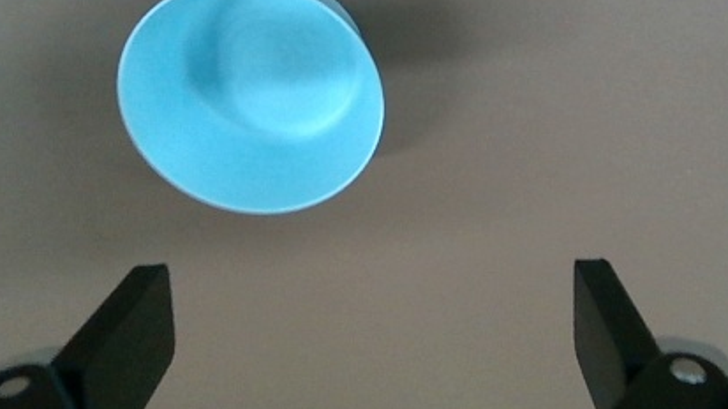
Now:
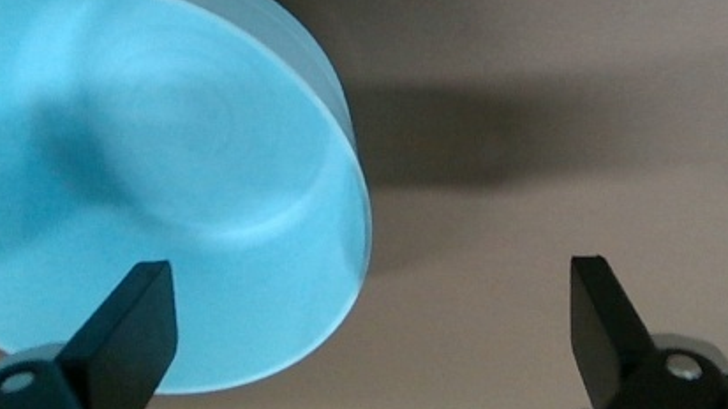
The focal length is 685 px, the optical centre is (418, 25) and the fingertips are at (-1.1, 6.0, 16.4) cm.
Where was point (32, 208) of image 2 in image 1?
[189, 121]
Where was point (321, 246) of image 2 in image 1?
[354, 132]
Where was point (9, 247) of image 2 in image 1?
[181, 141]
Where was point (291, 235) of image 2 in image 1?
[336, 127]
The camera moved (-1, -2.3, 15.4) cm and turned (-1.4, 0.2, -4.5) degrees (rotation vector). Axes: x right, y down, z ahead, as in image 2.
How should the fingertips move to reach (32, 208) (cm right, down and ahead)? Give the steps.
In image 1: (189, 121)
Lens distortion: small
Without the rotation = (189, 121) rotated by (1.4, -0.2, 4.5) degrees = (181, 86)
Disparity in x = 181 - 32 = 149 px
Pixels from centre = 181 - 418 = -237 px
Depth = (focal length * move right - pixels from centre * move ahead) / disparity = (685 * (-1) - (-237) * 15.4) / 149 = (-685 - (-3649.8)) / 149 = 2964.8 / 149 = 19.9 cm
Right of the camera ≈ -11.4 cm
Down from the camera ≈ 5.4 cm
Offset = (right, down, depth) - fingertips = (-11.4, 5.4, 19.9) - (-1.1, 6.0, 16.4) = (-10.3, -0.6, 3.5) cm
Between the fingers? no
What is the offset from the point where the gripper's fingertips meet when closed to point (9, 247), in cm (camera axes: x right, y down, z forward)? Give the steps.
In image 1: (181, 141)
Lens distortion: small
Without the rotation = (181, 141) rotated by (1.4, -0.2, 4.5) degrees = (171, 105)
Disparity in x = 171 - 9 = 162 px
Pixels from centre = 171 - 418 = -247 px
Depth = (focal length * move right - pixels from centre * move ahead) / disparity = (685 * (-1) - (-247) * 15.4) / 162 = (-685 - (-3803.8)) / 162 = 3118.8 / 162 = 19.3 cm
Right of the camera ≈ -11.7 cm
Down from the camera ≈ 6.3 cm
Offset = (right, down, depth) - fingertips = (-11.7, 6.3, 19.3) - (-1.1, 6.0, 16.4) = (-10.6, 0.3, 2.9) cm
Between the fingers? no
